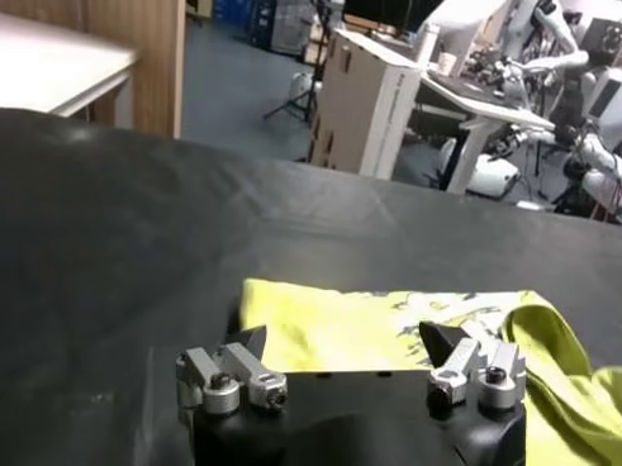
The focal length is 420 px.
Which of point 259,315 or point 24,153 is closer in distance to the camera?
point 259,315

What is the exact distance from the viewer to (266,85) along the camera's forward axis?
4219 mm

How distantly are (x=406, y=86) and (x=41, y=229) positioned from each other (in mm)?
1044

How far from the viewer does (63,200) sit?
415 millimetres

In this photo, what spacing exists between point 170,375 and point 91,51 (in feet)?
2.998

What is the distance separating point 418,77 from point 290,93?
9.578 ft

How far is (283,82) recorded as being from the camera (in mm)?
4482

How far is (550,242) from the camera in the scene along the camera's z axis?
1.925 feet

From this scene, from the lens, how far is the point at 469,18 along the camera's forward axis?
2326 mm

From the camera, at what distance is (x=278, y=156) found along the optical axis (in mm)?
2755

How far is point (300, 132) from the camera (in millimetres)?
3274

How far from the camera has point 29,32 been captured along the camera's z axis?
3.135ft

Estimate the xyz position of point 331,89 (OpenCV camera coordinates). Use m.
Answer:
(0.083, -0.576, 1.668)

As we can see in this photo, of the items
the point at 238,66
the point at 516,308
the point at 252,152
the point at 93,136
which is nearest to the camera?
the point at 516,308

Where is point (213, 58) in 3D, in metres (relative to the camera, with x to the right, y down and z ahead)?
(-1.084, -1.943, 4.687)

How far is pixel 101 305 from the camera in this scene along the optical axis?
12.29 inches

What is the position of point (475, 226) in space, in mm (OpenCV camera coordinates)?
(232, -10, 575)

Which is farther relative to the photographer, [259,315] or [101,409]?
[259,315]

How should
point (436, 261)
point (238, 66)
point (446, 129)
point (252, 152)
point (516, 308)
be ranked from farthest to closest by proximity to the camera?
point (238, 66), point (446, 129), point (252, 152), point (436, 261), point (516, 308)

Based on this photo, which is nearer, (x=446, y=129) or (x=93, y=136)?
(x=93, y=136)

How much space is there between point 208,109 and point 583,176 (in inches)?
100.18

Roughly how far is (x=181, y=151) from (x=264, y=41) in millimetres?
6161

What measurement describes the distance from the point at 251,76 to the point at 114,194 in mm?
4262
